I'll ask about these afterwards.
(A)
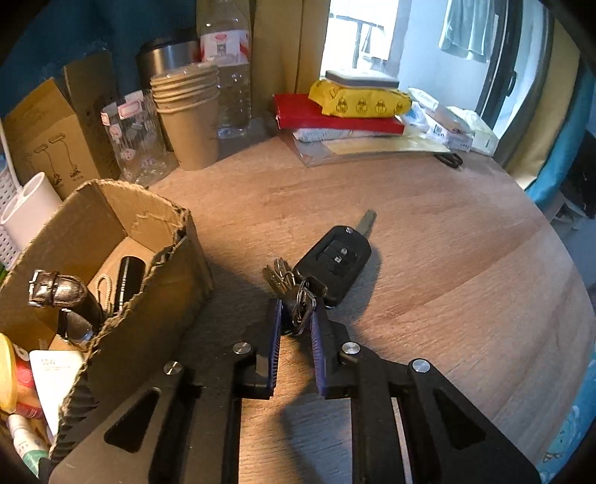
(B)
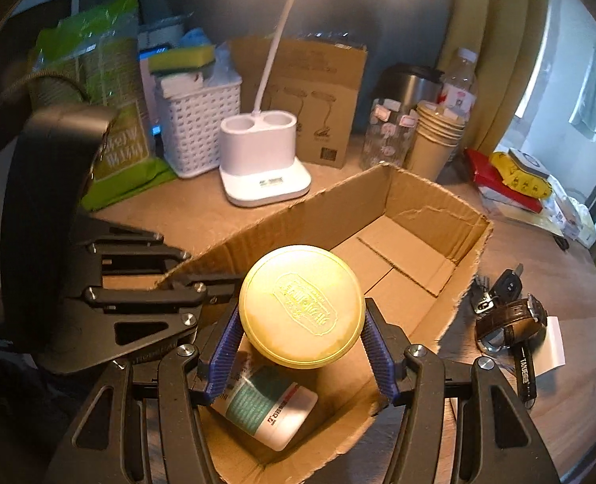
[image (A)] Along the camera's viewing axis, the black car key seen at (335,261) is 14.2 cm out.
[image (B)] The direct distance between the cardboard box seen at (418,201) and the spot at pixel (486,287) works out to 12.8 cm.
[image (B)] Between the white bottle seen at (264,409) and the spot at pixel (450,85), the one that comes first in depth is the white bottle seen at (264,409).
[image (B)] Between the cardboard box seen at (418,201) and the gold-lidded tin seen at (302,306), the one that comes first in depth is the gold-lidded tin.
